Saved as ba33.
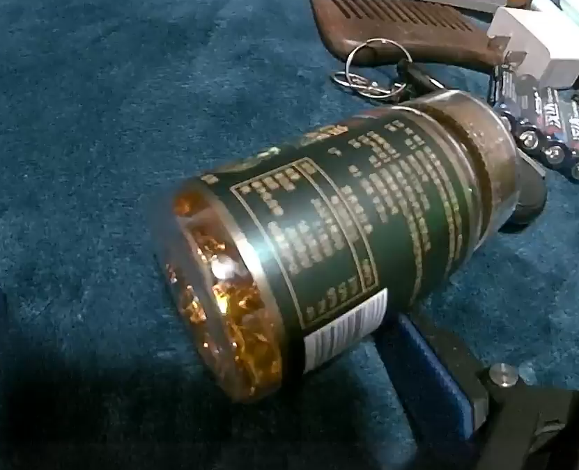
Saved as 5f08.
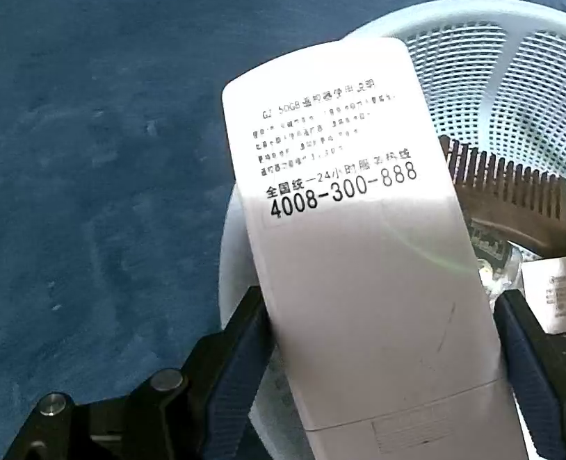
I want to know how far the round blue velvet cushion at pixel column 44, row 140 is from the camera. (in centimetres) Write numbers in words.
Twenty-four centimetres.
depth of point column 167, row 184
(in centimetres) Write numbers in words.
Twenty-three centimetres.
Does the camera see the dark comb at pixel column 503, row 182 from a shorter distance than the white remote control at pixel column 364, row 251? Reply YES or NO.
NO.
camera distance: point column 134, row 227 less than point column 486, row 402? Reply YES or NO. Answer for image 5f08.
NO.
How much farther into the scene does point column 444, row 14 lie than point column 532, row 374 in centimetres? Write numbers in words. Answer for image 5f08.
Nine centimetres.
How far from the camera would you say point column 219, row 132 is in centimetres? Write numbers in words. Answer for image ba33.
Thirteen centimetres.
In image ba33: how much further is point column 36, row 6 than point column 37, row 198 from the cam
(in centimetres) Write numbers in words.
Four centimetres.
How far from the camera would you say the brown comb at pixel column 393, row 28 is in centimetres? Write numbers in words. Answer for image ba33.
Sixteen centimetres.
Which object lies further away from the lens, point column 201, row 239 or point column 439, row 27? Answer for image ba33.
Point column 439, row 27.
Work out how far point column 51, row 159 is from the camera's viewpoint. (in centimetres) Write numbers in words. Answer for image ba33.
Eleven centimetres.
